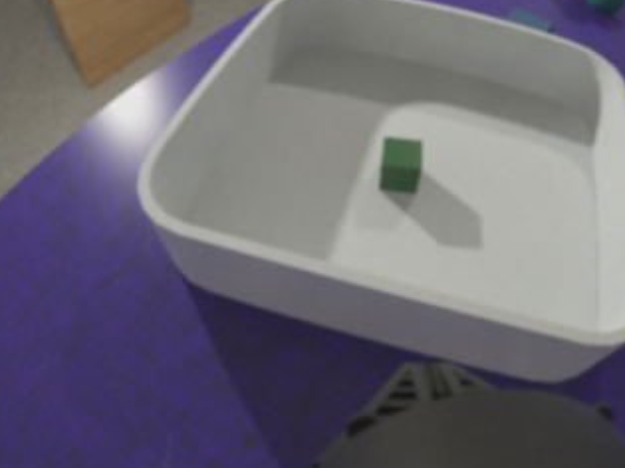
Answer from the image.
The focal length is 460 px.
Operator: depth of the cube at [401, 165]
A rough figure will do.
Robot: roughly 28 cm
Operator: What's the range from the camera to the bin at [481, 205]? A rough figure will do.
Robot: roughly 29 cm
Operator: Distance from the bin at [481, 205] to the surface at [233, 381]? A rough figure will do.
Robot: roughly 19 cm
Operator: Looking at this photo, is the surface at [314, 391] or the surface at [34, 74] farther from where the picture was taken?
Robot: the surface at [34, 74]
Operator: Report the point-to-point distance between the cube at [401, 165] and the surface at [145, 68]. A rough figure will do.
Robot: roughly 195 cm
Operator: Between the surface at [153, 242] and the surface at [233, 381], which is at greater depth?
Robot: the surface at [153, 242]
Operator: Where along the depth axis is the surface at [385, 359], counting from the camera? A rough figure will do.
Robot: roughly 24 cm
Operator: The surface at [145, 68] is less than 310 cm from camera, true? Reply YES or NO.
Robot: YES
